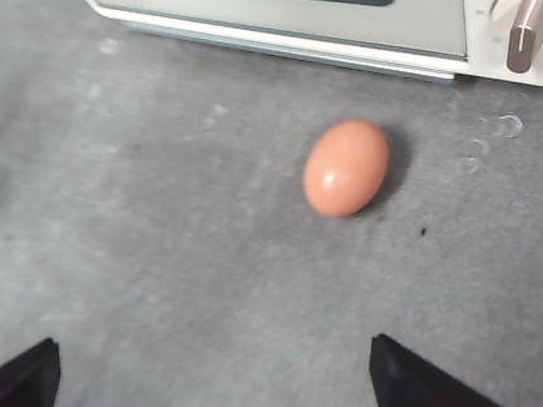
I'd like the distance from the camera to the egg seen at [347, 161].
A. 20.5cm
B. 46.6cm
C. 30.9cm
C.
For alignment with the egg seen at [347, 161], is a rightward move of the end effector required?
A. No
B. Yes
B.
